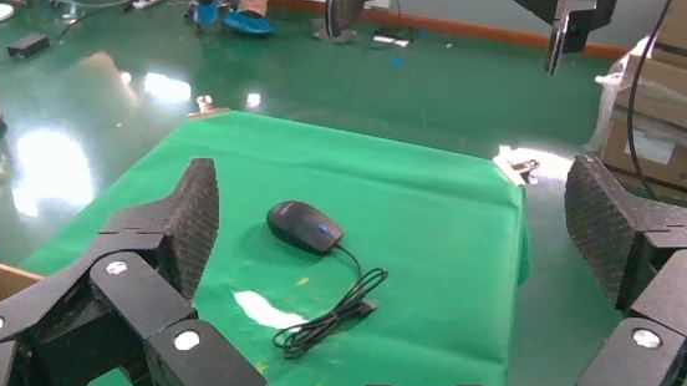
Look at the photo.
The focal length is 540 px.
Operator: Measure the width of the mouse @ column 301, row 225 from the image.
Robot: About 5.4 centimetres.
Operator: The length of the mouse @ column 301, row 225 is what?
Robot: About 9.7 centimetres.
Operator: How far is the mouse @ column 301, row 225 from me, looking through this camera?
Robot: About 69.6 centimetres.
